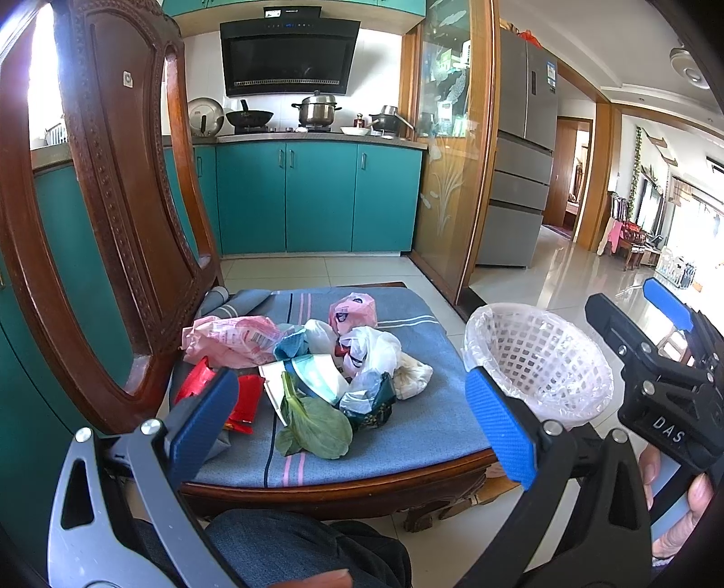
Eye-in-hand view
Looking at the pink printed bag seen at (231, 337) and the small pink pouch seen at (353, 312), the camera sits closer to the pink printed bag.
From the camera, the crumpled white bag seen at (369, 351) is more distant than the dark green wrapper seen at (371, 403) by 0.05 metres.
In terms of distance to the camera, between the pale paper cup seen at (317, 373) and the green leaf seen at (317, 428) the larger belongs to the pale paper cup.
The depth at the whitish wad seen at (412, 380) is 0.32 metres.
In camera coordinates, the point at (296, 139) has a depth of 1.41 metres.
